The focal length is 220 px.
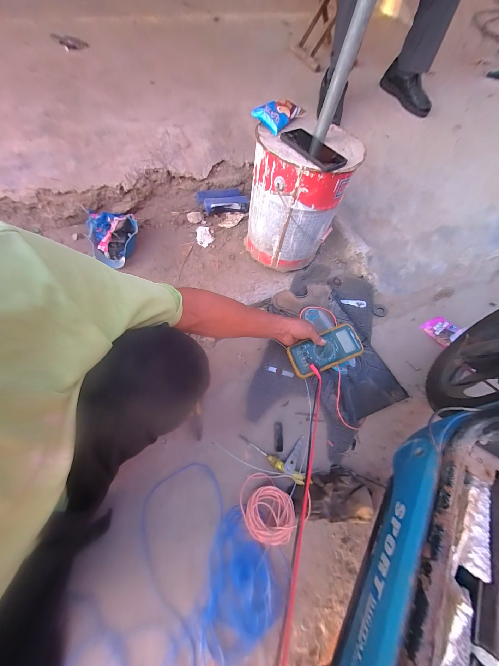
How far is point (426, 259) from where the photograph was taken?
83.5cm

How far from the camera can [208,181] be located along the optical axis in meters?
0.967

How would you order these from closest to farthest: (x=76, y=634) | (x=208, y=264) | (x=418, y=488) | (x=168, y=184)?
(x=418, y=488) → (x=76, y=634) → (x=208, y=264) → (x=168, y=184)

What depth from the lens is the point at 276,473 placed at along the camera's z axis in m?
0.522

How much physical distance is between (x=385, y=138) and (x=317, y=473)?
134.4 cm

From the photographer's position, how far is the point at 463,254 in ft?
2.861

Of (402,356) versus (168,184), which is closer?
(402,356)

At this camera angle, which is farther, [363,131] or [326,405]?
[363,131]

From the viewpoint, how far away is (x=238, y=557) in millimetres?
465

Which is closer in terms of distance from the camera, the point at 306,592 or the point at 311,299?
the point at 306,592

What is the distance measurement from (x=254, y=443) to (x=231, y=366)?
22.4 cm

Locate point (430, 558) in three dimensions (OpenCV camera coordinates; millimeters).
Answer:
(205, 256, 247)

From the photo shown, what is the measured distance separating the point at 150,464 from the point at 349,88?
180.3 cm

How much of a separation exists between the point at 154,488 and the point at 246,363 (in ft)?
1.266

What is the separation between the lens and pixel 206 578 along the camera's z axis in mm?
455

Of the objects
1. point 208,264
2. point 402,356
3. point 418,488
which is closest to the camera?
point 418,488

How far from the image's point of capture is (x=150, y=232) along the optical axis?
0.918 m

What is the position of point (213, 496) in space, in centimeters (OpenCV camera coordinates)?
(-8.6, 38.7, 51.6)

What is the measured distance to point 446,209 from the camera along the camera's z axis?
89.7 centimetres

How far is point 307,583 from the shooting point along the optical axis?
45.2 centimetres

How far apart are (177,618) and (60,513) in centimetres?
35.7

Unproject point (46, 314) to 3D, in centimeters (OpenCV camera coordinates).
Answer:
(-17.1, -1.6, 18.3)

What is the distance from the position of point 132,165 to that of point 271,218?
2.063ft
